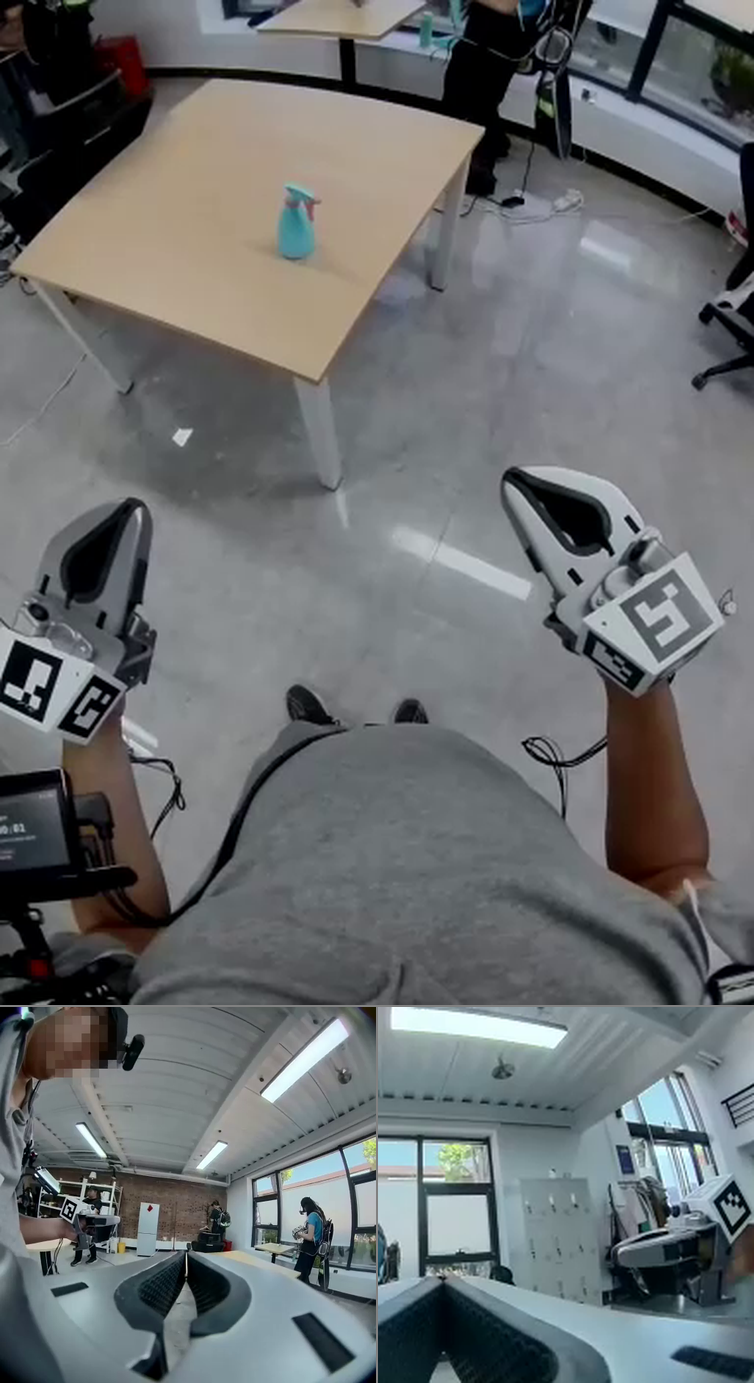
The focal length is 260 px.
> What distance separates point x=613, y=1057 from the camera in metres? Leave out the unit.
2.63
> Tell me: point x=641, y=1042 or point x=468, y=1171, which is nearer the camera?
point x=641, y=1042
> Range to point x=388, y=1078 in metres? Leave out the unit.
1.86
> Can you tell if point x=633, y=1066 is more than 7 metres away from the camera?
No
